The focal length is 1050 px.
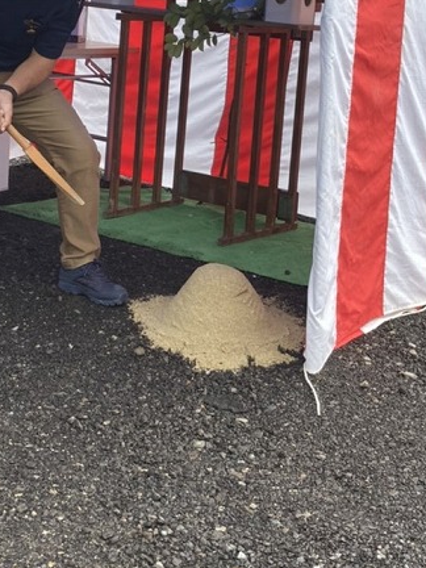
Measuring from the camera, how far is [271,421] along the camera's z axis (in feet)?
10.9

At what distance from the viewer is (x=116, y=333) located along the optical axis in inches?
154

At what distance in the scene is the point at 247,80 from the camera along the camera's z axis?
5.92 meters

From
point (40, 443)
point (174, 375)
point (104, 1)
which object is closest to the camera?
point (40, 443)

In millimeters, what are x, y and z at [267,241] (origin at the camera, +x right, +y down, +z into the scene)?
(277, -221, 5377)

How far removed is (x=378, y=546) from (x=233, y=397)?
87 centimetres

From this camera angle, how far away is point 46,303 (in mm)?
4170

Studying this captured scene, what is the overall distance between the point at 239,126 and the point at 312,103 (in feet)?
2.18

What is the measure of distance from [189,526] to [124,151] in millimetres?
4090

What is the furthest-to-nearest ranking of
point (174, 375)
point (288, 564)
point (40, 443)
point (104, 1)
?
point (104, 1) → point (174, 375) → point (40, 443) → point (288, 564)

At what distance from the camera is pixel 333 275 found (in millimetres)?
3521

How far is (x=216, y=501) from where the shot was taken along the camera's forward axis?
2830 mm

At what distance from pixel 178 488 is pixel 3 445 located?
523mm

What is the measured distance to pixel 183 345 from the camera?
3.80 metres

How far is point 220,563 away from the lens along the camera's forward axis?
257cm

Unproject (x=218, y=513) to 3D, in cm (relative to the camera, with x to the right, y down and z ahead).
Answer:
(1, 58, 278)

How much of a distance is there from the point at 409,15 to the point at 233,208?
165cm

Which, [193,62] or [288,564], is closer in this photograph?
[288,564]

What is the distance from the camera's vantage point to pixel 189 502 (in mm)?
2813

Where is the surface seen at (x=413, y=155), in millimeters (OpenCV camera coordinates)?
(757, -486, 3974)

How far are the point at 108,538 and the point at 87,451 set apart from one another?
1.46 feet

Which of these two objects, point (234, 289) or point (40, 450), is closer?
point (40, 450)

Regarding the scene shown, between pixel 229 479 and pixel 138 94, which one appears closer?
pixel 229 479
